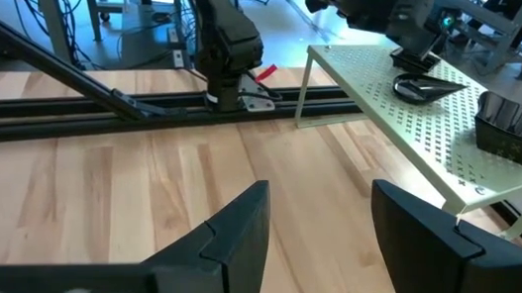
Input: Where is the square black dish near <520, 140> left-right relative to the gripper fingers, and how far? Tell me briefly.
Output: It comes to 21 cm to the right.
